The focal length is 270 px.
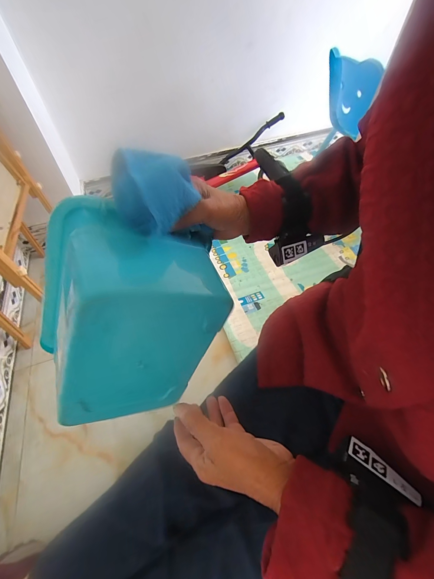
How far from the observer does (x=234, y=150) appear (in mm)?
1332

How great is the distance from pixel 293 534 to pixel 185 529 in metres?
0.207

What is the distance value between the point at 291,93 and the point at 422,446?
5.021 feet

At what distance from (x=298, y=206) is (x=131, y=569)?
1.630 feet

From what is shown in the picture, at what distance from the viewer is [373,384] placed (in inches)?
7.65

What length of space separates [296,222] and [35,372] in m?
0.777

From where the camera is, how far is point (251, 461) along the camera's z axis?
0.218m

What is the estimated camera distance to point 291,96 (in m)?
1.285

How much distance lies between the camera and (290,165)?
1.501 m

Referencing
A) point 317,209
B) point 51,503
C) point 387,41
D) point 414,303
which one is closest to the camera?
point 414,303

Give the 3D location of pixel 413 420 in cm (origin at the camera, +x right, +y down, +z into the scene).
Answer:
(12.2, 8.1, 16.6)

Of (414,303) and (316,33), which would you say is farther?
(316,33)

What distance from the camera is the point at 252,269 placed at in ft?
3.035

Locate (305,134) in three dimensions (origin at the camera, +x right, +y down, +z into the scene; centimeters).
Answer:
(48.4, -84.1, 145.4)

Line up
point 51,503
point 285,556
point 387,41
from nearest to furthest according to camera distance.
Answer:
point 285,556, point 51,503, point 387,41

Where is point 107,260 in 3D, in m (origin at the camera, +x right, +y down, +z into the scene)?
(-0.116, -0.031, 0.283)

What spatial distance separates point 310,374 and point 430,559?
151 mm

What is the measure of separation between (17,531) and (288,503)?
630 mm

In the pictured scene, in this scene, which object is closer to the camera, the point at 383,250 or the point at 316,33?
the point at 383,250

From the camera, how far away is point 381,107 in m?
0.170

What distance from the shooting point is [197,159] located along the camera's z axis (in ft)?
4.382

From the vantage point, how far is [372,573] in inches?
6.84

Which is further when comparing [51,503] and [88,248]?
[51,503]
